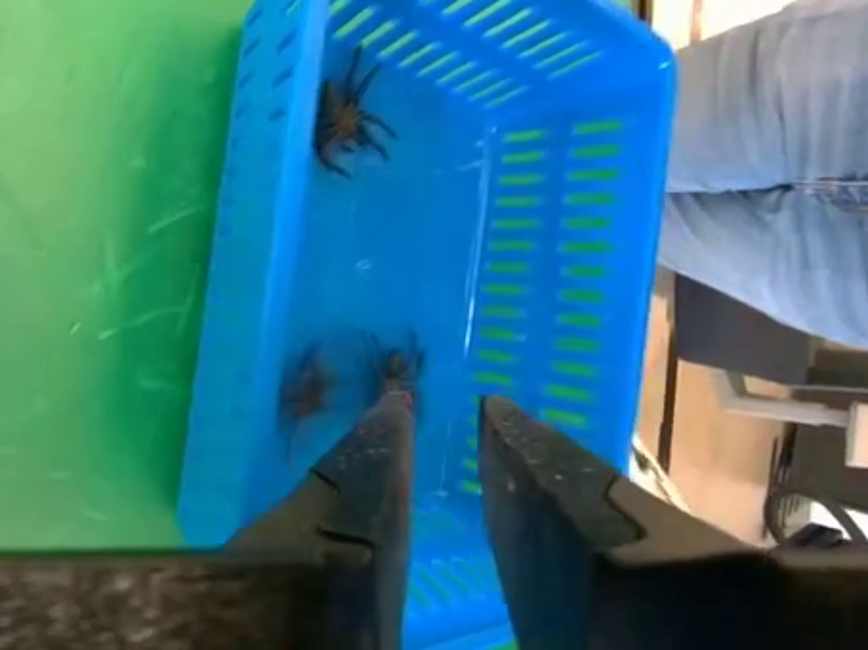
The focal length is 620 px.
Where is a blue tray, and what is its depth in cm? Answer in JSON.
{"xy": [540, 191], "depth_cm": 18.0}
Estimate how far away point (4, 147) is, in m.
0.12
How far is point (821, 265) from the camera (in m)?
0.61
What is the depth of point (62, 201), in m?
0.13
